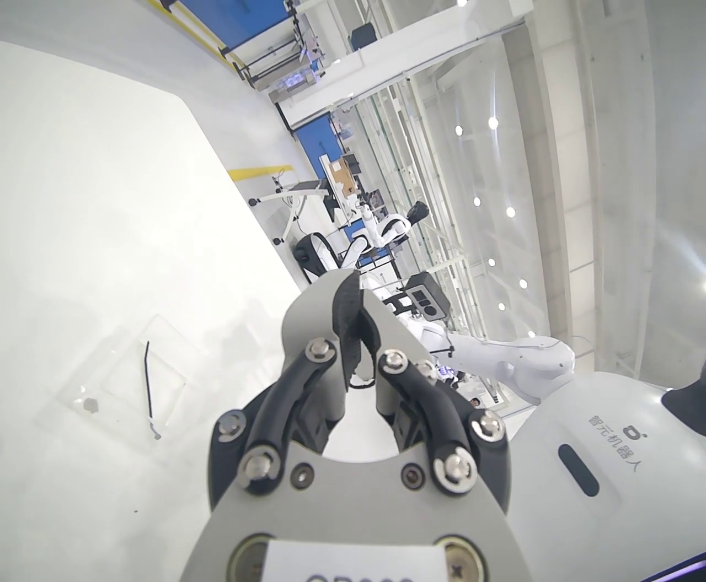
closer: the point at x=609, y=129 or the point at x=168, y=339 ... The point at x=168, y=339
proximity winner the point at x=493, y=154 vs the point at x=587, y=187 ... The point at x=587, y=187
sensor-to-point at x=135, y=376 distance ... 0.25 m
